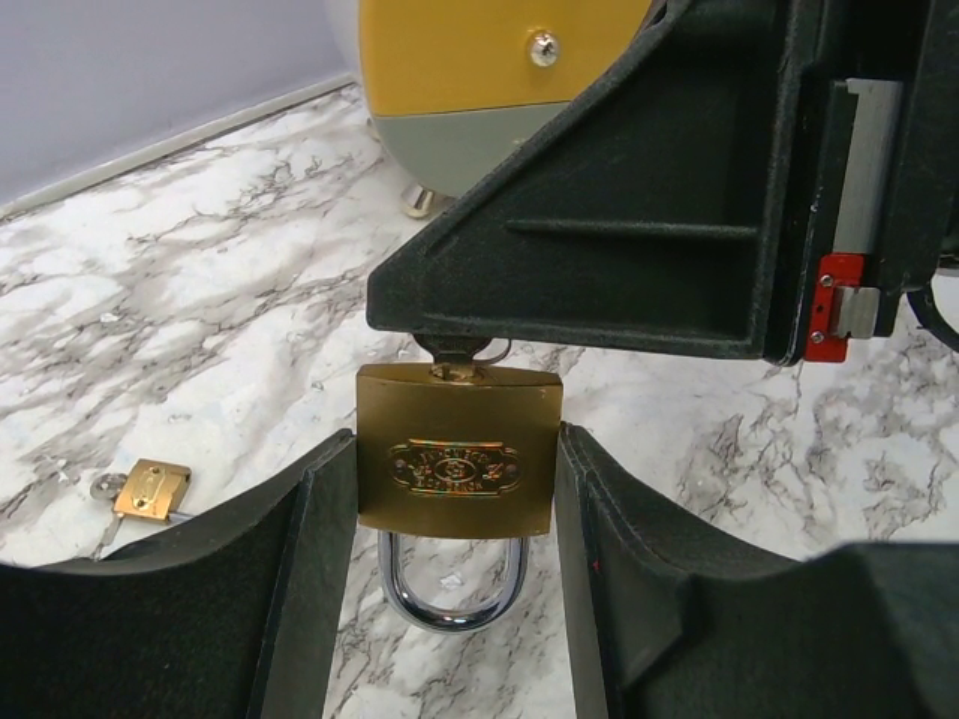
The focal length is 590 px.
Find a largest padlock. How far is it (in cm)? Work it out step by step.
Location: (454, 441)
Edge pixels: (358, 449), (554, 454)
Apparent size = sqrt((554 - 358)^2 + (454 - 449)^2) = 196 px
Physical size: about 4.5 cm
Depth = focal length * physical size / apparent size = 590 * 4.5 / 196 = 13.5 cm
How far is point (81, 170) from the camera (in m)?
0.49
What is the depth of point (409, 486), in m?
0.14
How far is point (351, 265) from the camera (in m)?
0.43
